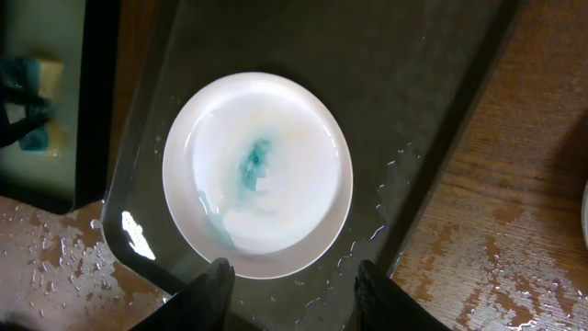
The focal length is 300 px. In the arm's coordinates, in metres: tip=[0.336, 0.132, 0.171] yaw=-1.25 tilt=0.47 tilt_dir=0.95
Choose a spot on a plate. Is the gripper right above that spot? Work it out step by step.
Plate: at (258, 174)
Where the gripper would land: (349, 194)
Offset right in the image ≈ -0.088 m
Offset up in the image ≈ 0.014 m
Image right, in the arm's axes = (cos(yaw), sin(yaw)) = (cos(-1.25), sin(-1.25)) = (0.315, -0.949)
Image up, in the arm's axes = (-sin(yaw), cos(yaw)) = (0.949, 0.315)
Move = offset right × image right + offset up × image up = -0.088 × (0.315, -0.949) + 0.014 × (0.949, 0.315) = (-0.014, 0.088) m
Goal = tip + move = (0.336, 0.132) + (-0.014, 0.088) = (0.322, 0.220) m
Distance to move = √((-0.014)² + 0.088²) = 0.089 m
Lined up (within 0.02 m)? 0.089 ≥ 0.02, so no
